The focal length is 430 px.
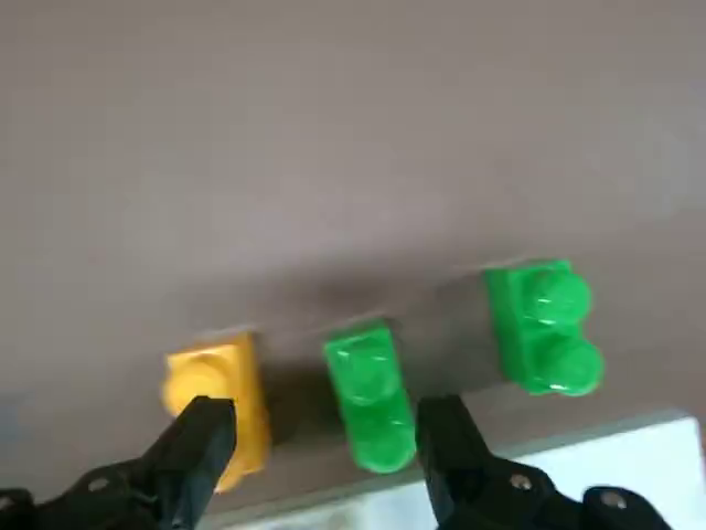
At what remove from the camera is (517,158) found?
0.240m

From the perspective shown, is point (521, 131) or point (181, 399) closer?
point (181, 399)

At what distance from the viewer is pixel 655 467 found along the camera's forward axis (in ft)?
0.776

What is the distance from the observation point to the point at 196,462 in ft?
0.331

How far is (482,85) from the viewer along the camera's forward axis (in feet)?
0.779

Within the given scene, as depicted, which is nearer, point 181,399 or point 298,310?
point 181,399

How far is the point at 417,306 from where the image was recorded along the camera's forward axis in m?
0.239

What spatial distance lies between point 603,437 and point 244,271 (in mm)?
220

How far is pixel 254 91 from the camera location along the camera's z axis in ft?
0.755

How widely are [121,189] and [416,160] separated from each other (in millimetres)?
160

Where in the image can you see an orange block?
(222, 395)

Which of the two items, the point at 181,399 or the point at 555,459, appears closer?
the point at 181,399

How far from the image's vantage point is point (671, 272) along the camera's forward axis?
24.8cm

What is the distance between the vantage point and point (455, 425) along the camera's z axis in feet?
0.380

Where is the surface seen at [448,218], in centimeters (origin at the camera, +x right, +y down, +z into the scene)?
(5.1, -2.9, 23.9)

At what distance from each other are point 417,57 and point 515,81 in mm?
57

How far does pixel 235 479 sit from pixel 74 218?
160 mm

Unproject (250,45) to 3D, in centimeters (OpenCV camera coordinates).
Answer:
(-5.7, -12.1, 22.9)
